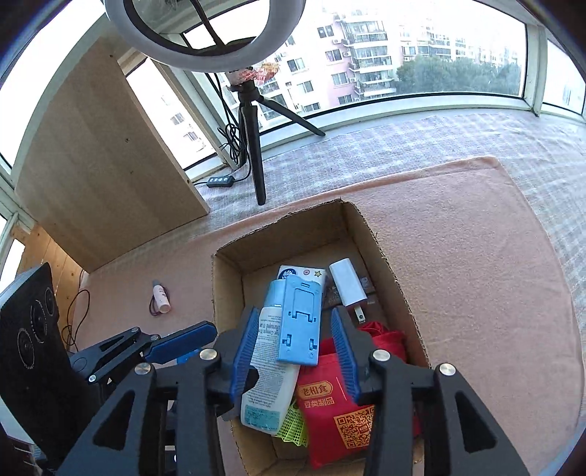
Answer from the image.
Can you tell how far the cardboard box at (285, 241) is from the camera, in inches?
10.3 in.
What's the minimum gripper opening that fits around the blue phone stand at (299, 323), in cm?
3.3 cm.
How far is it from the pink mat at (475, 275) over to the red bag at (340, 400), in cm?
20.2 cm.
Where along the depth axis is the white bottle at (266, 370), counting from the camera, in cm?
16.6 cm.
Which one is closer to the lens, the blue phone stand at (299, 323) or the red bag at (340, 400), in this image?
The red bag.
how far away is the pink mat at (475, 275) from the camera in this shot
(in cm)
19.8 cm.
